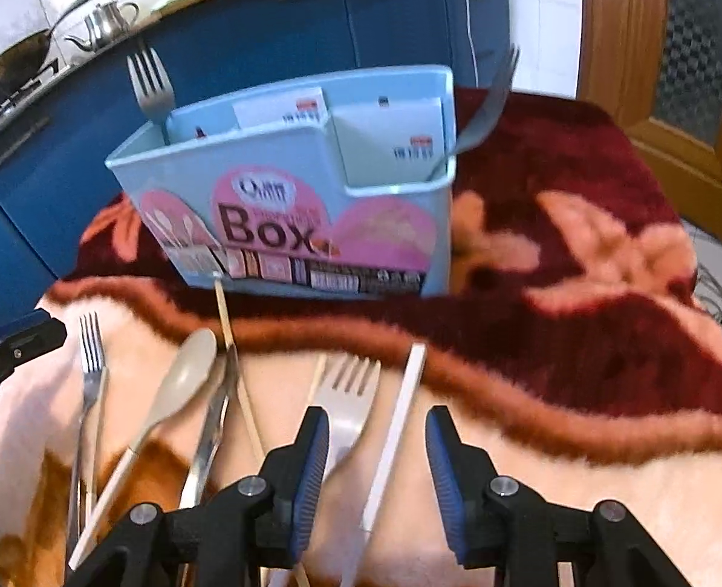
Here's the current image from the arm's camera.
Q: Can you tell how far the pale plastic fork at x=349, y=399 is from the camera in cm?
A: 16.7 centimetres
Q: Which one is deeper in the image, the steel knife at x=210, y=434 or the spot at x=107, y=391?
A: the spot at x=107, y=391
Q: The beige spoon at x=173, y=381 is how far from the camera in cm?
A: 18.0 centimetres
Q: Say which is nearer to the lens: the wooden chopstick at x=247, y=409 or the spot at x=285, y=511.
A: the spot at x=285, y=511
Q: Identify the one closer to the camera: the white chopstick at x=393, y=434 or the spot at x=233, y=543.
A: the spot at x=233, y=543
